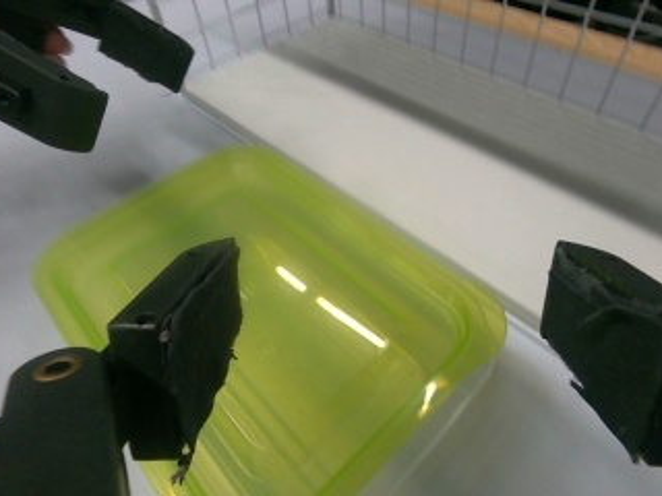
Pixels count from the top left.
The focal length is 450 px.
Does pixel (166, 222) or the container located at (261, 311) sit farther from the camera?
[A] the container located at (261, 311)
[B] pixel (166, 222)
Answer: B
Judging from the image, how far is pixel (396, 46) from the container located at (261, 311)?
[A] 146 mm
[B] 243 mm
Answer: B
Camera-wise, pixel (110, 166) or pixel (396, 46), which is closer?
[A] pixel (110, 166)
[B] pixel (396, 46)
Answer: A
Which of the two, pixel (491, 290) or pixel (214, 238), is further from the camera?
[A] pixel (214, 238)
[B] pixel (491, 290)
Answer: A
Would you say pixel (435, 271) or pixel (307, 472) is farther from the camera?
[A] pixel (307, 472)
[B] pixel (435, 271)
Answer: B
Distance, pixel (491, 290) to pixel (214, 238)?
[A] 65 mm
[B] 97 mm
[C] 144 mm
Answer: C
